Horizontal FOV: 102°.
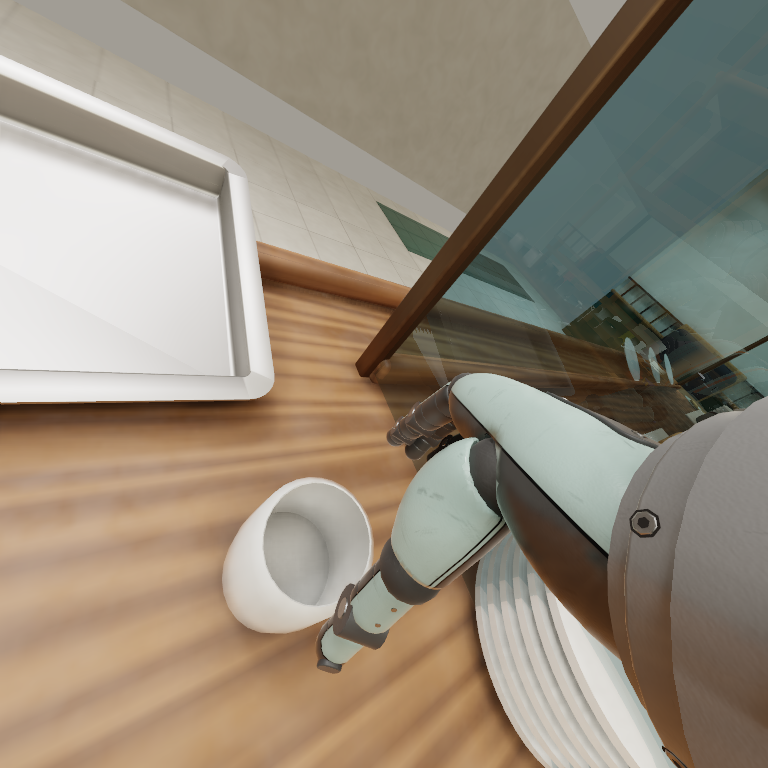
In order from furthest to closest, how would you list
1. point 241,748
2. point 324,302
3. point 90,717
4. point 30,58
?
1. point 30,58
2. point 324,302
3. point 241,748
4. point 90,717

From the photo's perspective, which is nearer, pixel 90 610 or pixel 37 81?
pixel 90 610

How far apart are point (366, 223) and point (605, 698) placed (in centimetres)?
418.3

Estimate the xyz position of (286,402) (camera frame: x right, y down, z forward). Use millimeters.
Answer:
(-122, 23, 383)

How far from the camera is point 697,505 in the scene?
1.45 inches

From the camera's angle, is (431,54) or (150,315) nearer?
(150,315)

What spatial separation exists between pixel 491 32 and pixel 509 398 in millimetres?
8286

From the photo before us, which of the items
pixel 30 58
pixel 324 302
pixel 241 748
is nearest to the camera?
pixel 241 748

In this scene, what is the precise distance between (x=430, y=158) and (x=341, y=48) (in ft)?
8.449

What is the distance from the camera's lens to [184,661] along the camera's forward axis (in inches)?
8.33

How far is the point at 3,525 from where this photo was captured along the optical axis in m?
0.205

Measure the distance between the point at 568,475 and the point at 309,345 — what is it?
44.0 centimetres

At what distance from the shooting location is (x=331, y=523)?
29.6 cm

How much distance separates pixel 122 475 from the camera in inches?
9.99

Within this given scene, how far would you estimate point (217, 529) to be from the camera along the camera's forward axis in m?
0.267

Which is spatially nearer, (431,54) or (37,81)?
(37,81)

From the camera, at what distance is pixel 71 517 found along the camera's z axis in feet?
0.734

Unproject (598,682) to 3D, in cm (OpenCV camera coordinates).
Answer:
(16.4, 22.8, 23.5)

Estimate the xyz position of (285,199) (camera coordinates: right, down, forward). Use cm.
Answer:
(-95.1, -178.0, 296.4)

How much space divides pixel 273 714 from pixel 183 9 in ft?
22.523

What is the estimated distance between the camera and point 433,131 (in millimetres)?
6325

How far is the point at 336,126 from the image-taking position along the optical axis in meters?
5.652

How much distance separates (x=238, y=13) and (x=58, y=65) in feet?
11.010
